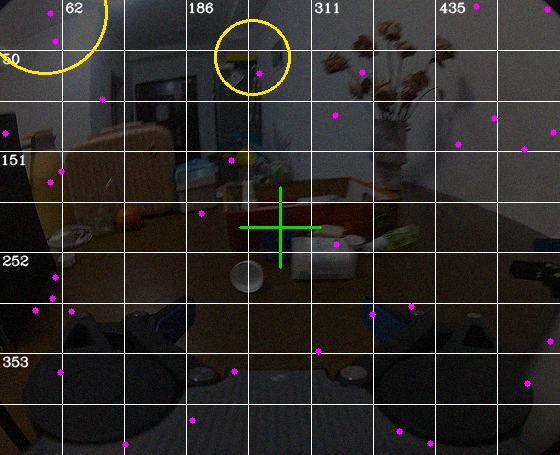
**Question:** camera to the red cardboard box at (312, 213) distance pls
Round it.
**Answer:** approx. 44 centimetres

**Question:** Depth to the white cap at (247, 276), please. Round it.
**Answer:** approx. 33 centimetres

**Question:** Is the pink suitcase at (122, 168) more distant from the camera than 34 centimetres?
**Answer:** yes

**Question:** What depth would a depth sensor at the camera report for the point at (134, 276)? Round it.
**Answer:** approx. 37 centimetres

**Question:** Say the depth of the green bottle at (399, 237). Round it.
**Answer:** approx. 41 centimetres

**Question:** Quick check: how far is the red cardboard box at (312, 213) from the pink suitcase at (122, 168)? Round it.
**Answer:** approx. 48 centimetres

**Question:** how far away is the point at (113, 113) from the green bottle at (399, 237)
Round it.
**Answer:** approx. 409 centimetres

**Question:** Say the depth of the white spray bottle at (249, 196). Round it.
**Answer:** approx. 50 centimetres

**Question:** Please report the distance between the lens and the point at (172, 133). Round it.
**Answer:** approx. 431 centimetres

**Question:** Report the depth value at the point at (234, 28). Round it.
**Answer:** approx. 290 centimetres

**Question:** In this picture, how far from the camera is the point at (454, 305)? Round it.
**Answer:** approx. 27 centimetres

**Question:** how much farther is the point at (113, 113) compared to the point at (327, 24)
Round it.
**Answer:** approx. 171 centimetres

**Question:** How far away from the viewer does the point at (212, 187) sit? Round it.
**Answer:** approx. 67 centimetres

